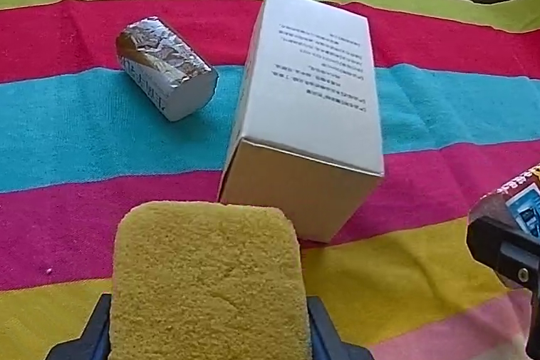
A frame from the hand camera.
**If the photo is cropped starting at the upper edge, would the yellow sponge at (x=209, y=332) be removed before the foil roll at (x=167, y=68)?**
no

**To bring the foil roll at (x=167, y=68) to the middle of the view, should the image content be dragged left or right?**
right

